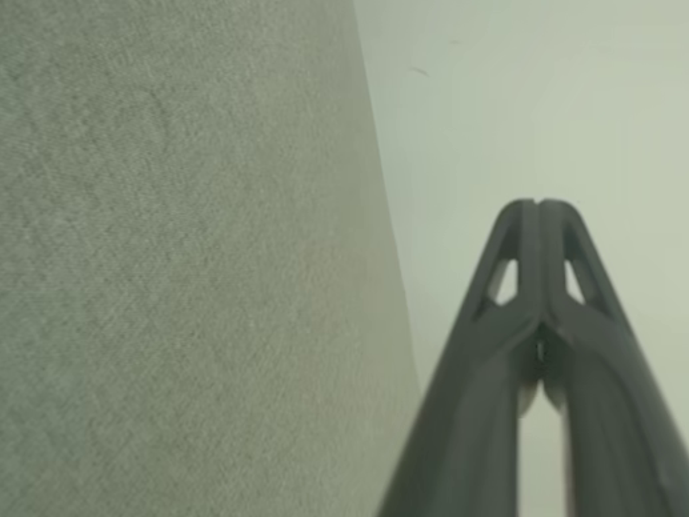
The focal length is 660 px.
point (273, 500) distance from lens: 13 inches
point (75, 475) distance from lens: 8 inches
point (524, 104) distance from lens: 24 inches
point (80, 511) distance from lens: 8 inches
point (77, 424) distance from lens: 8 inches
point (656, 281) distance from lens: 28 inches
